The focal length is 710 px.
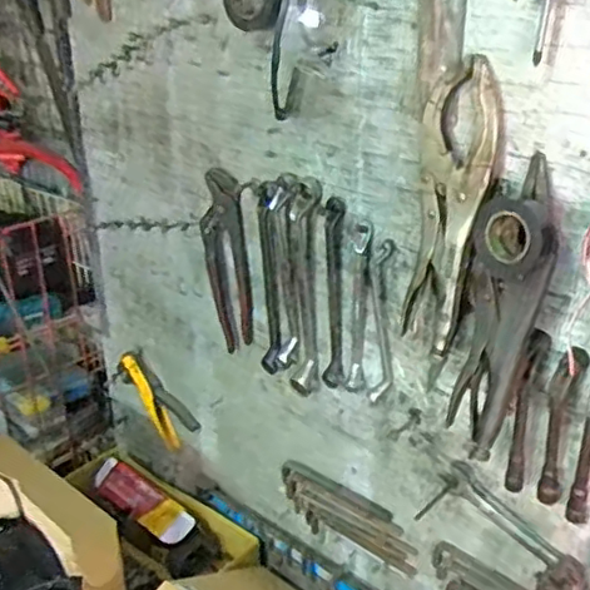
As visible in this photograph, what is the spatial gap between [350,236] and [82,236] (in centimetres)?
58.7

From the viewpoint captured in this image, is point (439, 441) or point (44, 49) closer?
point (439, 441)

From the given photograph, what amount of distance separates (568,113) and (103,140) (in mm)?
646

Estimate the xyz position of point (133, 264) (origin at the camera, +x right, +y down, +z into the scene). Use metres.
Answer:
(-0.238, -0.044, 1.037)

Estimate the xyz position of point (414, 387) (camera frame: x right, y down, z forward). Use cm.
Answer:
(12.6, 9.8, 75.9)

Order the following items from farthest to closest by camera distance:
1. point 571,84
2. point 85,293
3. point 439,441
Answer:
point 85,293 → point 439,441 → point 571,84

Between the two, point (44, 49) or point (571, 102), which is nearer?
point (571, 102)

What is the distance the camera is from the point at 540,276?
1.807 ft

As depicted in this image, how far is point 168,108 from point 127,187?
7.06 inches

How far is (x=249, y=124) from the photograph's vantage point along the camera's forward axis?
0.786m

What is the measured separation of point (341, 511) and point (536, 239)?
1.680ft

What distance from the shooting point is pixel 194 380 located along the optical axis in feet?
3.420

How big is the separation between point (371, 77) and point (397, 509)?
49.7cm

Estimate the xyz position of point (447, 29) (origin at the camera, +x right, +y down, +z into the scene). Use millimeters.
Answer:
(124, -216, 576)

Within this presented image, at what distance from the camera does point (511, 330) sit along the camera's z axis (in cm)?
57.1

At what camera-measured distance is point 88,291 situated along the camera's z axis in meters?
1.194

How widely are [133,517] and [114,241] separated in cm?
44.3

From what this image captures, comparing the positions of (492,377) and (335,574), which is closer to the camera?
(492,377)

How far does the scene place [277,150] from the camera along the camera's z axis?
76.4cm

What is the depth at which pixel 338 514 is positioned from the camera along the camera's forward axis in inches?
36.39

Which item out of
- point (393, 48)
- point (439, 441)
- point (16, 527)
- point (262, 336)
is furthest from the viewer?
point (16, 527)

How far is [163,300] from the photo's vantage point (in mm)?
1028

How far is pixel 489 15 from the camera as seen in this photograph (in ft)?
1.821
